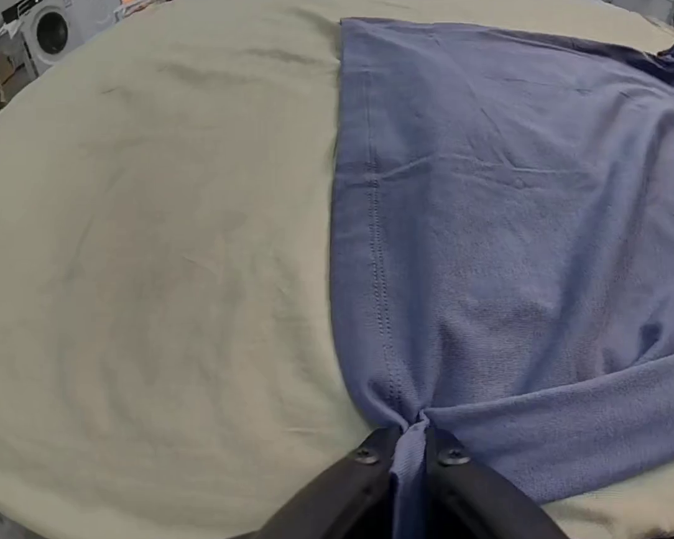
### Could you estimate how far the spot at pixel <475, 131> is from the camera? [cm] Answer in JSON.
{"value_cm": 19.5}

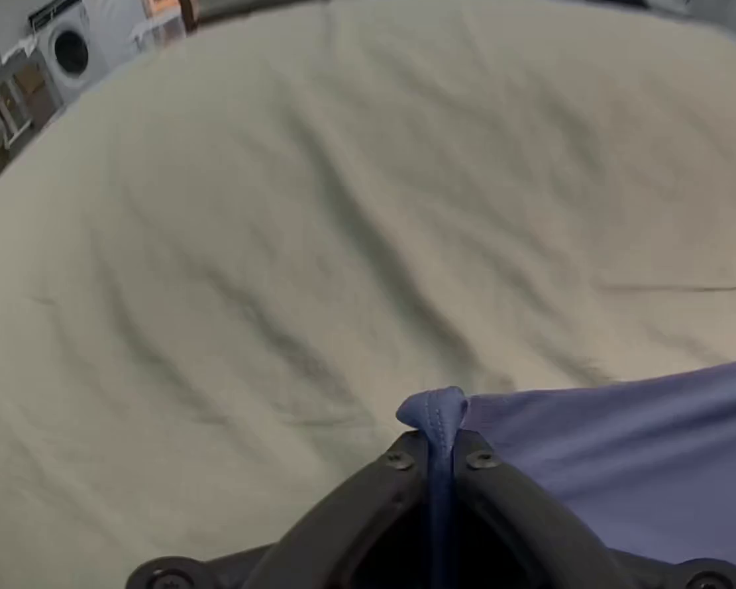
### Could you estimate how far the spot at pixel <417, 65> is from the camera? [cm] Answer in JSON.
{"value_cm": 36.2}

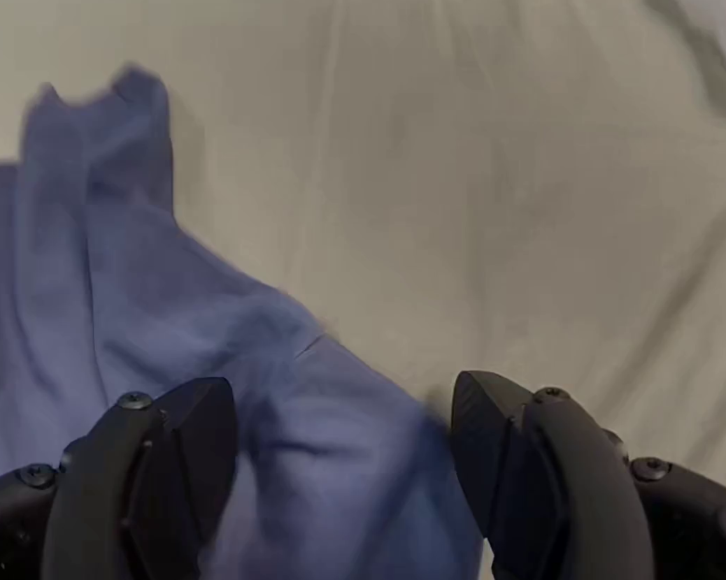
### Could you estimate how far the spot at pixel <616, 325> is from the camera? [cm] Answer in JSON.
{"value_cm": 11.9}

